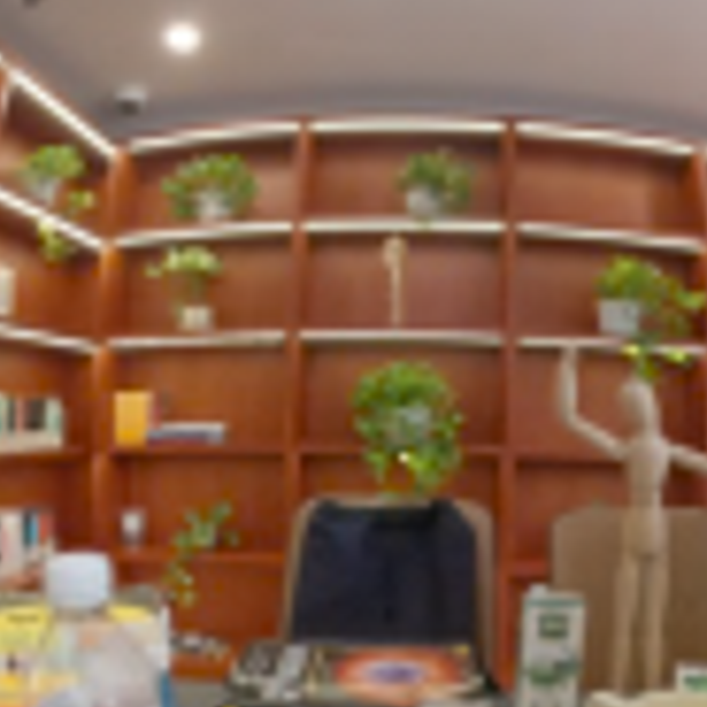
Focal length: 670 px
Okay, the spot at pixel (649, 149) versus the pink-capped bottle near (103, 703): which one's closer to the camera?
pink-capped bottle near (103, 703)

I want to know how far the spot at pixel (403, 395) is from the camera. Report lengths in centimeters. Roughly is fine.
244

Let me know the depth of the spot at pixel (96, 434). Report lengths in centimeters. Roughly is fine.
263

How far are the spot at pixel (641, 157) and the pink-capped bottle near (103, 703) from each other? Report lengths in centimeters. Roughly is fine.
287

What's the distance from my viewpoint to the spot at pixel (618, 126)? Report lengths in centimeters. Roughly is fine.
252

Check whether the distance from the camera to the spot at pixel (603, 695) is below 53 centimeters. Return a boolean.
true

